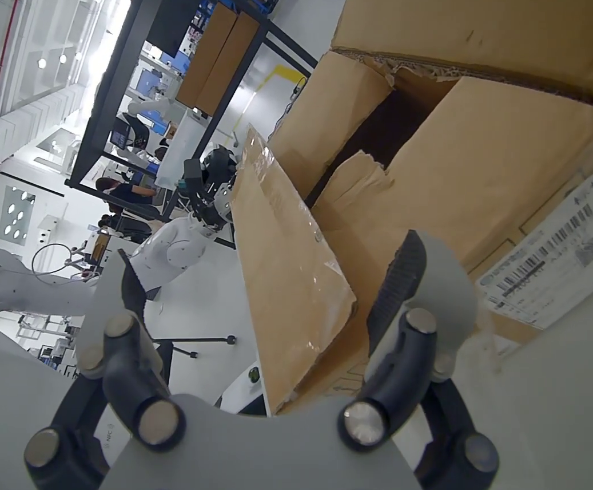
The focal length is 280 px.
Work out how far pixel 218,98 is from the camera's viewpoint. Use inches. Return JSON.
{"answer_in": 33}
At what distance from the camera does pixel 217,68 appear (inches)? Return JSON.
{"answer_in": 32}
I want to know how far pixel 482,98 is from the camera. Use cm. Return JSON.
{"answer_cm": 13}
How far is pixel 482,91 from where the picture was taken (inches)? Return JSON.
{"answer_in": 5}
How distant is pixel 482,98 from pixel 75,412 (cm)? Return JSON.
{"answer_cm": 20}
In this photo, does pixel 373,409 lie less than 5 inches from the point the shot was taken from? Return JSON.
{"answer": true}
